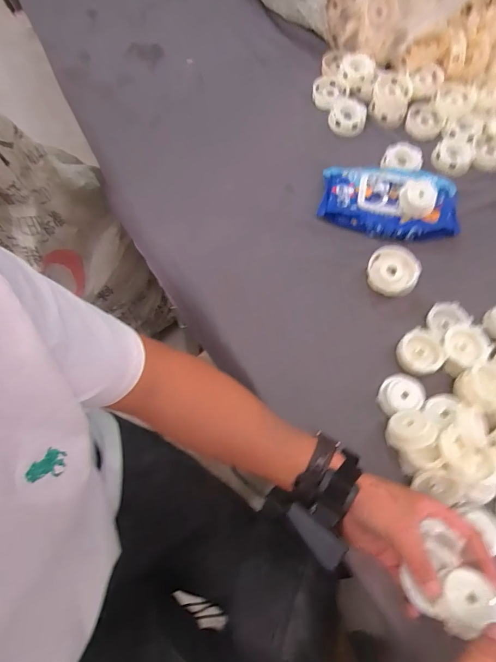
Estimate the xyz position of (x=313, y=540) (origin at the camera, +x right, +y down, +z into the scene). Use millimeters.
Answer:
(67, 214, 369)

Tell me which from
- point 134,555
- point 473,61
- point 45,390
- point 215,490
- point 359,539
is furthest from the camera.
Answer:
point 473,61

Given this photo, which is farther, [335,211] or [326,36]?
[326,36]

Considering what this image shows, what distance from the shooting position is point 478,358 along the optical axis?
0.447 metres

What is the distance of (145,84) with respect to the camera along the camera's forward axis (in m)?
0.740

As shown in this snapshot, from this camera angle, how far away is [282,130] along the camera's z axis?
0.720 m

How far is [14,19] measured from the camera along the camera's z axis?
1615 mm

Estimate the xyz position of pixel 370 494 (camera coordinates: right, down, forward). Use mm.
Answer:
(124, 165, 365)

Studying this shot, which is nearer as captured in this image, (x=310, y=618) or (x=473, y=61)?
(x=310, y=618)

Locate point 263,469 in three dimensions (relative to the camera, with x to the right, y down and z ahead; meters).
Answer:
(0.017, 0.152, 0.394)

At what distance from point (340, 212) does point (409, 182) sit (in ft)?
0.373

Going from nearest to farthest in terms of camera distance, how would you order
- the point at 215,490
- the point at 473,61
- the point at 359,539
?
the point at 359,539
the point at 215,490
the point at 473,61

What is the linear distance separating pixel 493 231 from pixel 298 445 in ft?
1.490

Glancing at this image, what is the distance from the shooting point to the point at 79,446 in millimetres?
325

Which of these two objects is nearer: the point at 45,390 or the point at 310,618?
the point at 45,390

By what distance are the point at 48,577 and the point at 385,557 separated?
1.036ft

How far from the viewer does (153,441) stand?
0.544 metres

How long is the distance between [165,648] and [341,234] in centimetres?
57.4

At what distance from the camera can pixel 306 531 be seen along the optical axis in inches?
14.68

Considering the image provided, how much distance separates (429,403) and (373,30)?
65.5 centimetres

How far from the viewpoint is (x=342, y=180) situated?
1.838 ft

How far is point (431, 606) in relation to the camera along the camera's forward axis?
32.7 cm

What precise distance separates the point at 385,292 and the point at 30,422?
443 millimetres
